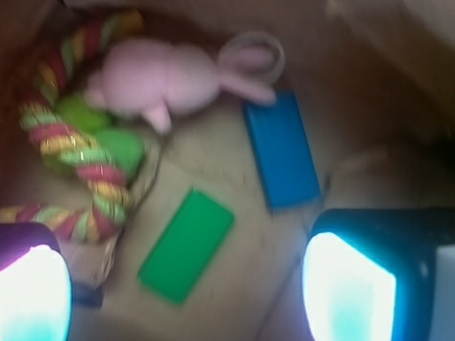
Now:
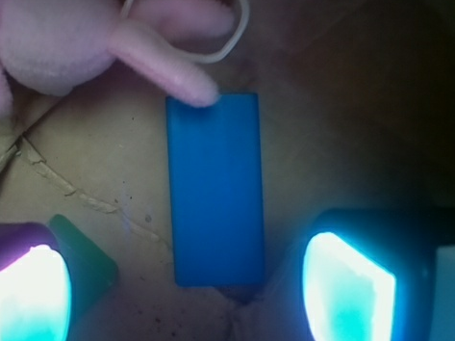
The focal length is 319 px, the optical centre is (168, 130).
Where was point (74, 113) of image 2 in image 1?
[189, 125]
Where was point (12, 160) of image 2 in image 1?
[161, 159]
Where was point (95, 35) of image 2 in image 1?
[213, 79]
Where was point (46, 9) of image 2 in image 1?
[189, 71]
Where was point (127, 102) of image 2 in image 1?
[218, 114]
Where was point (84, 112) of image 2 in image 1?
[194, 124]
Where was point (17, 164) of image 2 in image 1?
[163, 161]
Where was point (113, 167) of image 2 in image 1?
[218, 153]
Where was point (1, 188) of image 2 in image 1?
[156, 176]
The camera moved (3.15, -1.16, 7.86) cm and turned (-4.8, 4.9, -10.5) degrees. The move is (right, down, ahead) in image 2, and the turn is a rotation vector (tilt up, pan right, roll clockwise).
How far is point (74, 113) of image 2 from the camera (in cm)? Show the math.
Same point in image 1: (189, 125)
Lens distortion: small
With the camera's turn undone = (189, 125) rotated by (4.8, -4.9, 10.5) degrees = (165, 100)
Parallax in x = 165 - 74 = 91 px
Pixels from centre = 165 - 168 = -3 px
Depth = (focal length * move right - pixels from centre * move ahead) / parallax = (319 * 3.15 - (-3) * 7.86) / 91 = (1004.85 - (-23.58)) / 91 = 1028.43 / 91 = 11.3 cm
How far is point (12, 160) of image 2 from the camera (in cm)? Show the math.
Same point in image 1: (161, 159)
Lens distortion: small
With the camera's turn undone = (161, 159) rotated by (4.8, -4.9, 10.5) degrees = (131, 128)
Parallax in x = 131 - 12 = 119 px
Pixels from centre = 131 - 168 = -37 px
Depth = (focal length * move right - pixels from centre * move ahead) / parallax = (319 * 3.15 - (-37) * 7.86) / 119 = (1004.85 - (-290.82)) / 119 = 1295.67 / 119 = 10.9 cm
